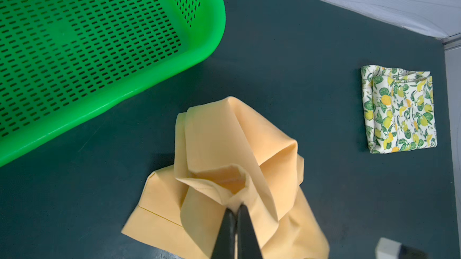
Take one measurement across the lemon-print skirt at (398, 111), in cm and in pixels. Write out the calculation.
Actual span: about 18.3 cm
Edge pixels: (395, 68), (402, 151)
Span in the image = sqrt((402 - 395)^2 + (151 - 68)^2) = 83 px
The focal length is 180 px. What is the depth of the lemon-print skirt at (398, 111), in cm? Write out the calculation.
Distance from the camera = focal length * actual span / span in the image = 180 * 18.3 / 83 = 39.7 cm
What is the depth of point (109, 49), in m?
0.261
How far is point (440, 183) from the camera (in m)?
0.471
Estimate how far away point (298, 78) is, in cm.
35.9
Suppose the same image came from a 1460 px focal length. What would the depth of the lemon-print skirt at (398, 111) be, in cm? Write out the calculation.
Distance from the camera = focal length * actual span / span in the image = 1460 * 18.3 / 83 = 321.9 cm
